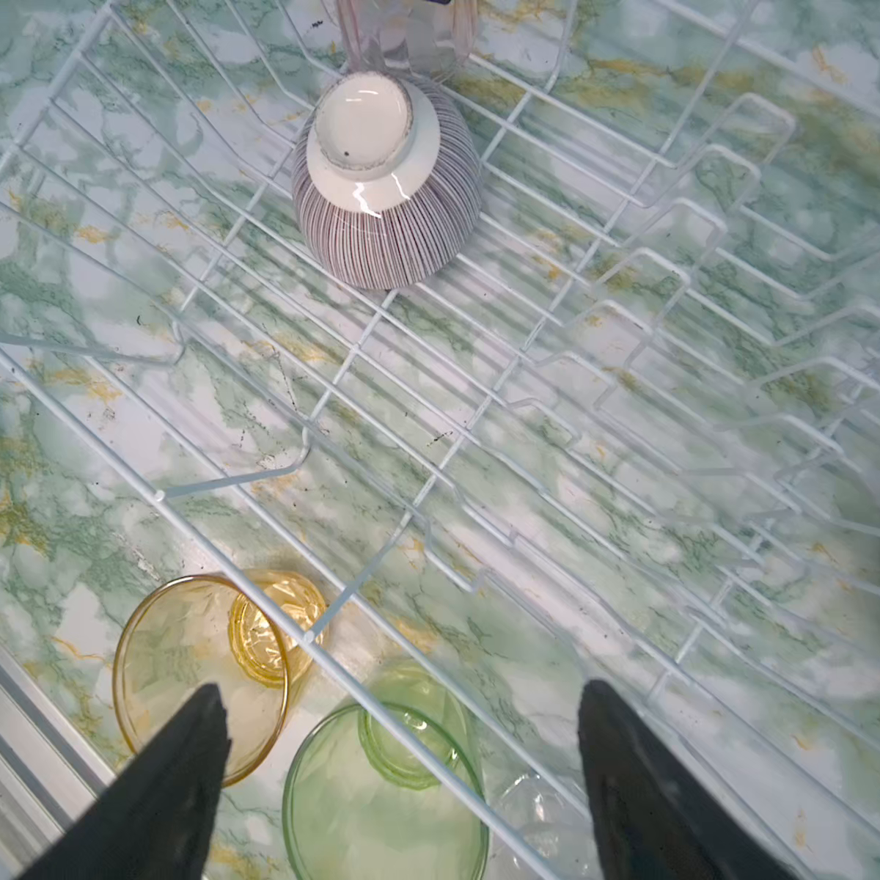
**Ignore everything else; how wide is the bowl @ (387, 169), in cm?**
9.8 centimetres

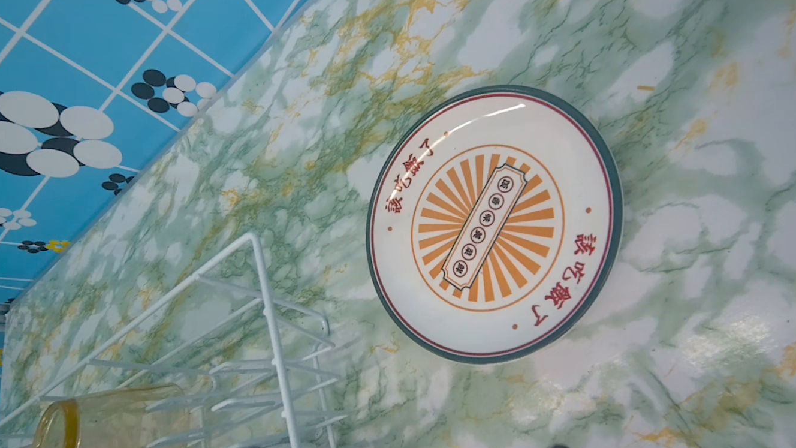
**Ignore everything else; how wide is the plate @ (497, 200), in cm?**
17.4 centimetres

